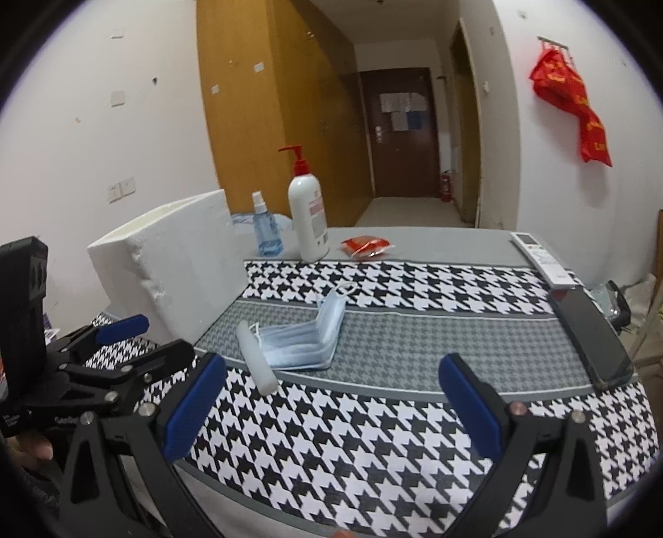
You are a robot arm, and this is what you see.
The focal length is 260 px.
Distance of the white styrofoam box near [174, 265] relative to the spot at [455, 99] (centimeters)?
Just about 308.8 centimeters.

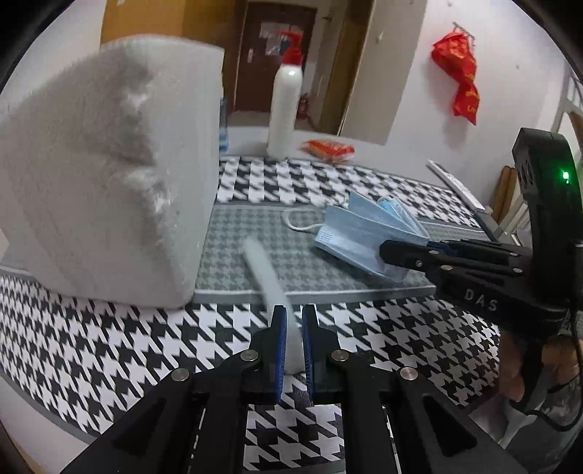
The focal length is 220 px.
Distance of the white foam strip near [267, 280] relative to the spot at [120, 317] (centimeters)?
Just about 12.4 centimeters.

